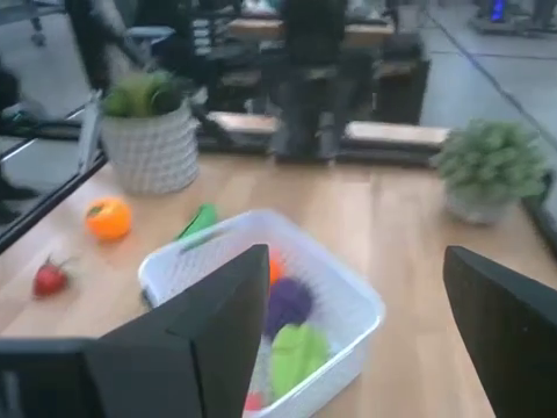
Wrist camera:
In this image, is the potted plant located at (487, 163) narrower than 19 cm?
yep
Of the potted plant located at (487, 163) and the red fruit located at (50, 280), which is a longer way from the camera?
the potted plant
